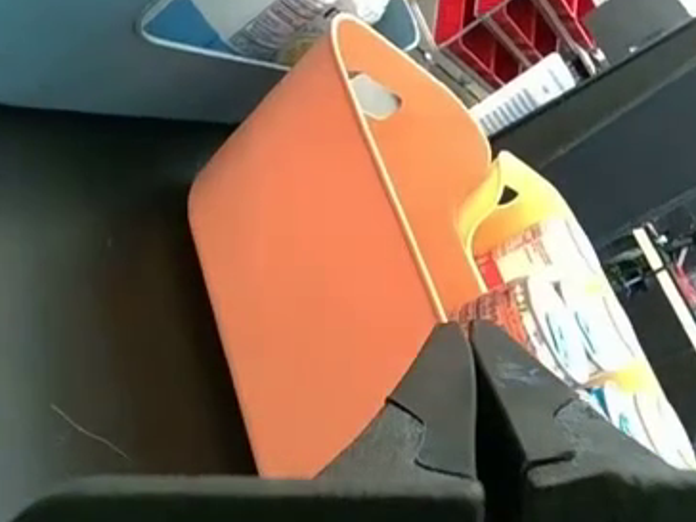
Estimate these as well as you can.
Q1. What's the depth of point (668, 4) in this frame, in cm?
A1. Approximately 299.8 cm

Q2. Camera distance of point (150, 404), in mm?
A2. Approximately 249 mm

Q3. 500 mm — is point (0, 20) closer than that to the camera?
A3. Yep

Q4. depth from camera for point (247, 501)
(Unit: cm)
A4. Approximately 3.6 cm

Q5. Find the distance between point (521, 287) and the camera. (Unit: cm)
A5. Approximately 26.1 cm

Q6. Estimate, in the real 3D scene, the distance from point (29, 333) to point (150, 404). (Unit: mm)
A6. Approximately 52 mm

